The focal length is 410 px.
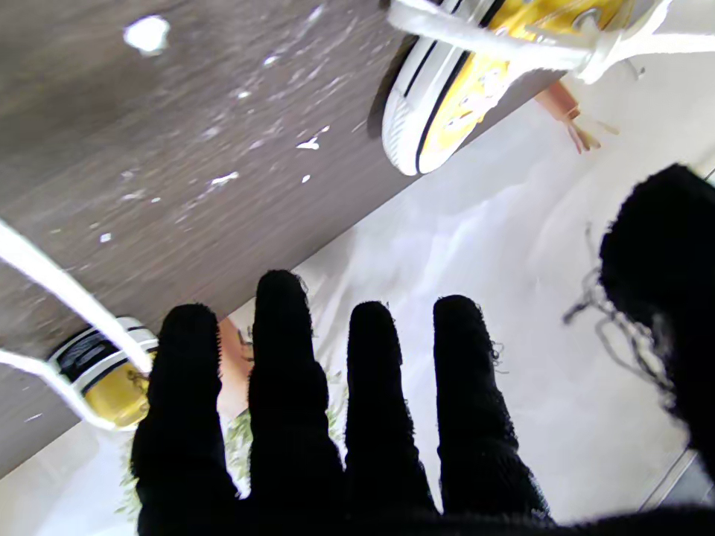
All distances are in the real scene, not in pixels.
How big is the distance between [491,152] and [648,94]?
31.5 centimetres

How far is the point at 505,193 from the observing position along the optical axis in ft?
2.275

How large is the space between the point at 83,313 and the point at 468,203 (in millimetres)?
579

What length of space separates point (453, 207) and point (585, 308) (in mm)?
262

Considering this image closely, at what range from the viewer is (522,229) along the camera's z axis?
26.70 inches

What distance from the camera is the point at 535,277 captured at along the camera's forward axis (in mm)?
649

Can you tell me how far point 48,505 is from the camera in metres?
0.437

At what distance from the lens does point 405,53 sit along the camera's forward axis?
0.728 feet

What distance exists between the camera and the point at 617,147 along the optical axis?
729 millimetres

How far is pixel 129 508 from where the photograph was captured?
0.448m

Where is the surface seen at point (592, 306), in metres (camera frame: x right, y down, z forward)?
(0.373, 0.061, 0.650)

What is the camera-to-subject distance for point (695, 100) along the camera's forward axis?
745mm

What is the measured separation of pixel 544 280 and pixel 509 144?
0.247 metres

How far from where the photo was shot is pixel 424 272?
2.027ft

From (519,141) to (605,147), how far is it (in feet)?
0.511

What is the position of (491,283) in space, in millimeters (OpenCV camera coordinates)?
(207, 24, 634)

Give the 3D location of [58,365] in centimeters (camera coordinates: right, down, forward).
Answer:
(-18.8, 6.2, 25.0)
